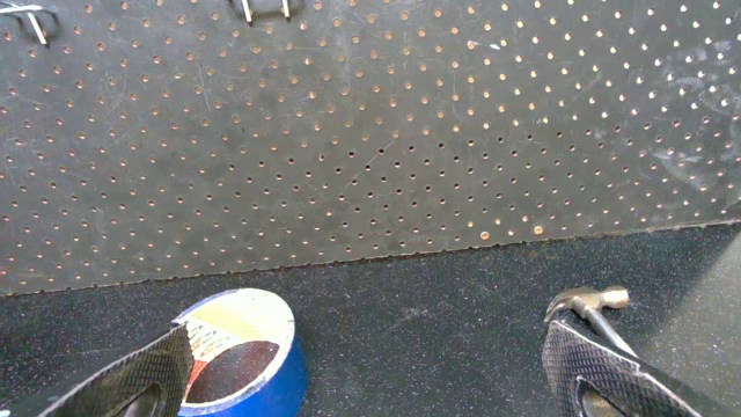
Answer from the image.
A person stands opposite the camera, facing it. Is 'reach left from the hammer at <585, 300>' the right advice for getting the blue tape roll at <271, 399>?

no

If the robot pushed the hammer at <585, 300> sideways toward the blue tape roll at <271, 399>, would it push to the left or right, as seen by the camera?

left

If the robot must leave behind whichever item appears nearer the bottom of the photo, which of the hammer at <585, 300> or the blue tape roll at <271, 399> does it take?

the hammer

